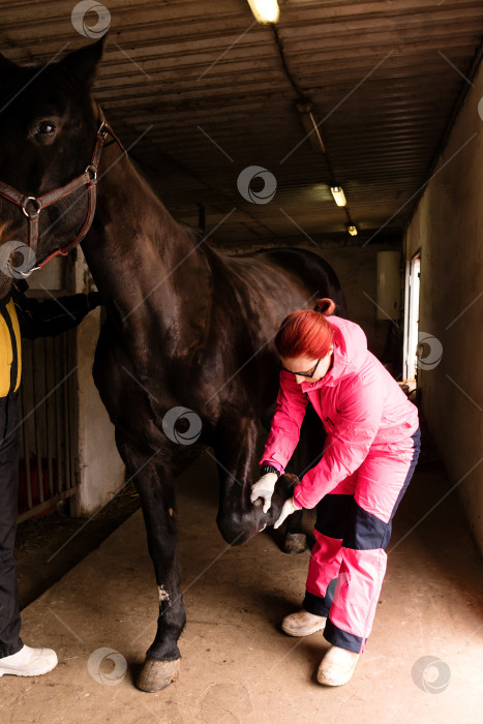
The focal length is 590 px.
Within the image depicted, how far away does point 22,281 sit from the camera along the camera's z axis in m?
2.49

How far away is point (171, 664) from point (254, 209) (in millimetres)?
7819

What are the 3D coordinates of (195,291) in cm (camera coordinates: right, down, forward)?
(-17, -26, 219)

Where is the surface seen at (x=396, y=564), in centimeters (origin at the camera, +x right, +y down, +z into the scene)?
(80, 104, 303)

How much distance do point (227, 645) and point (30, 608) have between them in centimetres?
95

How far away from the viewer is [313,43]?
344 cm

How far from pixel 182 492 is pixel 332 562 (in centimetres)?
210

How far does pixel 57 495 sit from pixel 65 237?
7.96 ft

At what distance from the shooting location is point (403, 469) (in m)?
2.19

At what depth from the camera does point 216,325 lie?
224 cm

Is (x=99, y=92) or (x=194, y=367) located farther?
(x=99, y=92)

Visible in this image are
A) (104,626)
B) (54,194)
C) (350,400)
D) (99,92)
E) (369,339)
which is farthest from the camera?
(369,339)

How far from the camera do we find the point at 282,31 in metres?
3.27

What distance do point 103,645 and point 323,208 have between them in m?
8.01

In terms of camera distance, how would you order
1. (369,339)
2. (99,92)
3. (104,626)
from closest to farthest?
(104,626), (99,92), (369,339)

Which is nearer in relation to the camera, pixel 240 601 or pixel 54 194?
pixel 54 194

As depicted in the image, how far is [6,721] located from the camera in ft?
6.46

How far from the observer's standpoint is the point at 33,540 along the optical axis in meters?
3.68

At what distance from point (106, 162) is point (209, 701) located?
1.85 meters

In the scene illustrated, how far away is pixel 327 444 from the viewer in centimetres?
230

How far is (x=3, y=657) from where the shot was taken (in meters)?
2.17

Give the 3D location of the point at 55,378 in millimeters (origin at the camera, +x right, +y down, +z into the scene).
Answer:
(-1242, 107, 3916)

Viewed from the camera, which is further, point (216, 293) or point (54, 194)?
point (216, 293)
